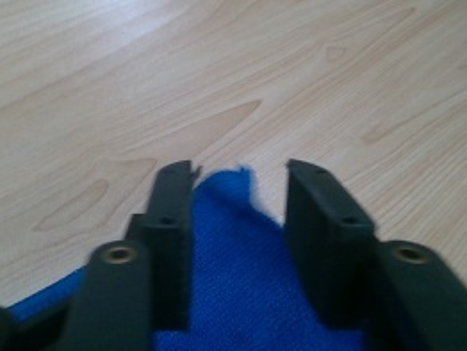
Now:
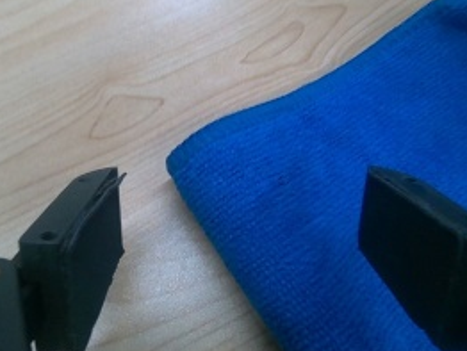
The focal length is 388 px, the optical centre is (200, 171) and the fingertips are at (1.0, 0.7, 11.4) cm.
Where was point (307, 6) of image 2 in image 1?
[117, 161]
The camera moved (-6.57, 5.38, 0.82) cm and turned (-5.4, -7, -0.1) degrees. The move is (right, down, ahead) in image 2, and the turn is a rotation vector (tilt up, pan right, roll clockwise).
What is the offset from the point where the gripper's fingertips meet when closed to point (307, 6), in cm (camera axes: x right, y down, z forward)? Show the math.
In image 1: (117, 161)
Lens distortion: small
Corrected for the turn = (117, 161) rotated by (5.4, 7, 0.1) degrees = (165, 125)
Shift in x = 165 - 307 = -142 px
Pixels from centre = 165 - 200 = -35 px
Depth = (focal length * move right - pixels from centre * move ahead) / shift = (388 * (-6.57) - (-35) * 0.82) / (-142) = (-2549.16 - (-28.7)) / (-142) = -2520.46 / (-142) = 17.7 cm
Right of the camera = (x - centre x) * depth / focal length = (307 - 200) * 17.7 / 388 = 4.9 cm
Down from the camera = (y - centre y) * depth / focal length = (6 - 171) * 17.7 / 388 = -7.5 cm
From the fingertips = (right, down, depth) - fingertips = (4.9, -7.5, 17.7) - (1.0, 0.7, 11.4) = (3.9, -8.2, 6.3) cm
Would closing now pinch that exact spot? no
